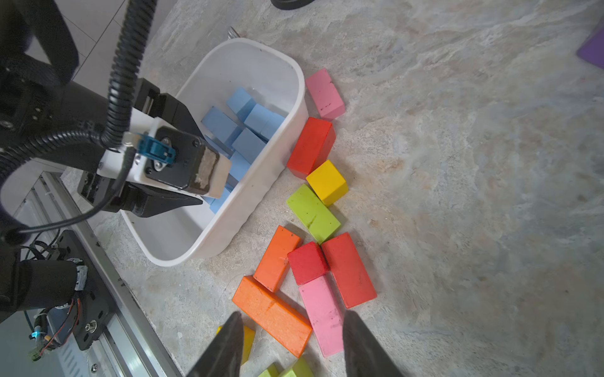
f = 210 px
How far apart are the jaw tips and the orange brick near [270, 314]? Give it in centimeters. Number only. 13.6
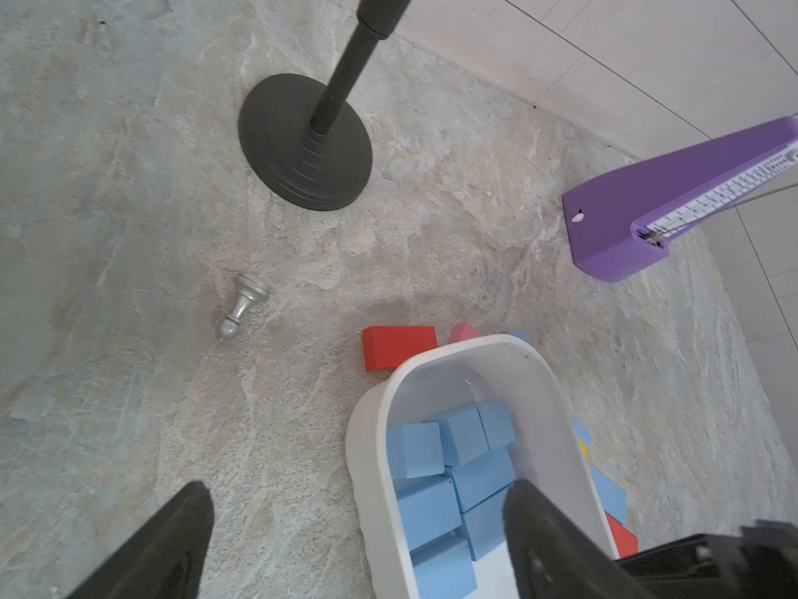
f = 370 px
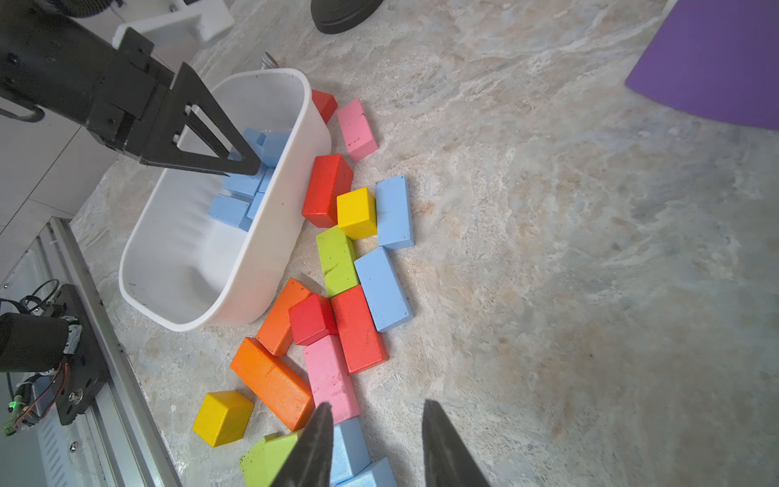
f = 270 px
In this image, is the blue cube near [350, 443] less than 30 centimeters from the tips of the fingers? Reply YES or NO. YES
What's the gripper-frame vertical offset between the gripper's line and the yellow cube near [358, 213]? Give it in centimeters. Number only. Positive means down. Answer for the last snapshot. -1.5
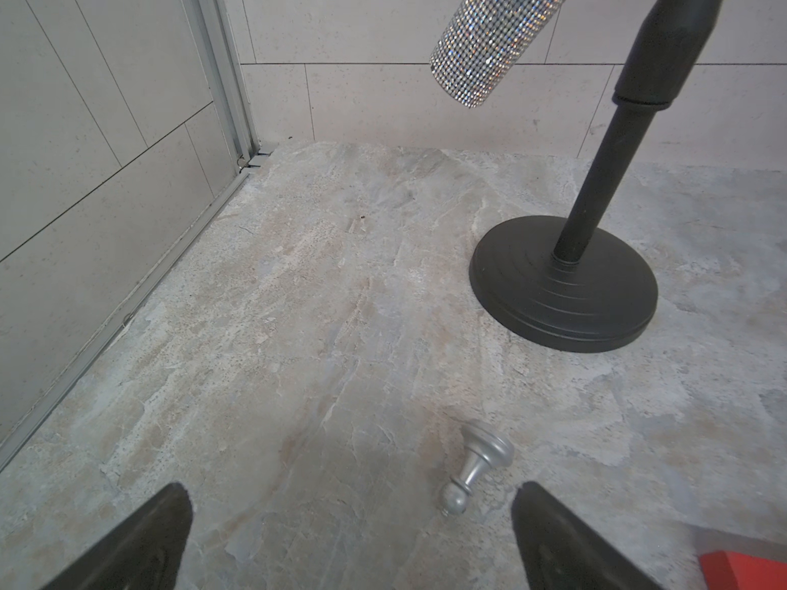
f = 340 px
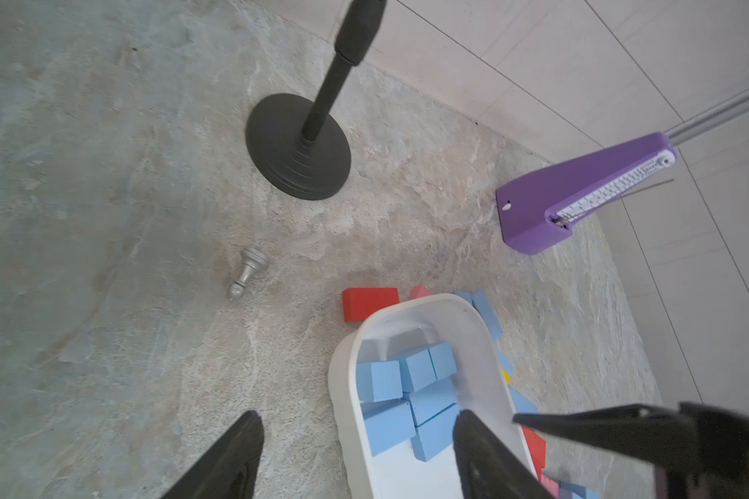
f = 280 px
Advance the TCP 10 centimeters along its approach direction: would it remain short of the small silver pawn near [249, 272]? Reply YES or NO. YES
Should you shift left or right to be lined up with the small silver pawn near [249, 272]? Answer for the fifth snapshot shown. left
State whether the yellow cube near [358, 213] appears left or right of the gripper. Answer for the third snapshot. left
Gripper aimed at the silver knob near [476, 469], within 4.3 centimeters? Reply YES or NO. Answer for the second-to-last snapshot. NO
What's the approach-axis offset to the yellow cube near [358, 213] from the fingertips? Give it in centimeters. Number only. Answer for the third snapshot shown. 16.4
